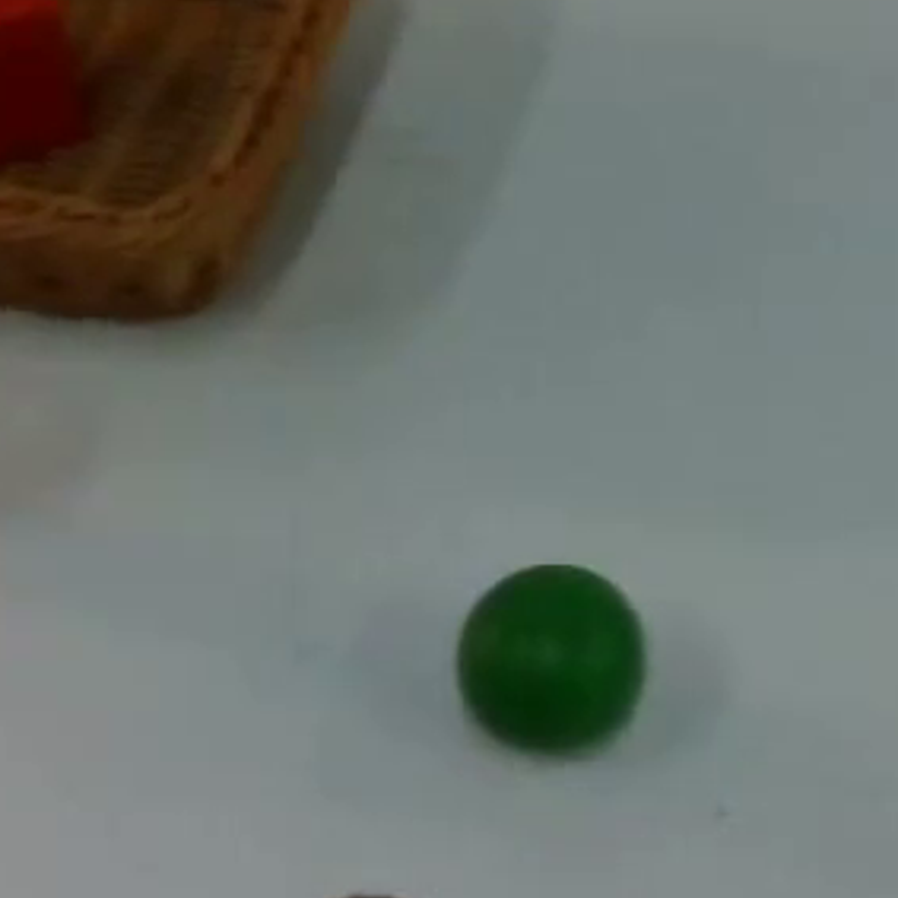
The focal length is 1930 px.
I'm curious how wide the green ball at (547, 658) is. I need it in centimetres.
About 4.3cm across.
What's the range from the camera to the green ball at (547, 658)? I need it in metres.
The depth is 0.434m.
